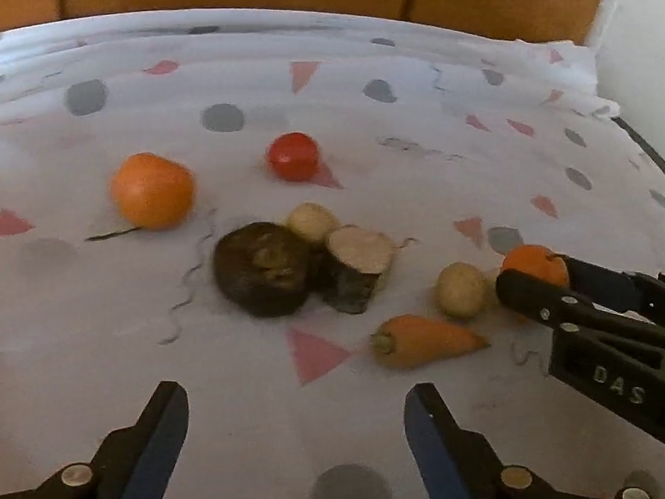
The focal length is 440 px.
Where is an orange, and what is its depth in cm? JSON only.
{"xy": [150, 191], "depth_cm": 18.8}
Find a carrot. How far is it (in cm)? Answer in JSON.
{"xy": [410, 341], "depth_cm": 16.8}
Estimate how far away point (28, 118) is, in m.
0.242
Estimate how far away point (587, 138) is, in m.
0.399
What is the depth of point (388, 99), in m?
0.339
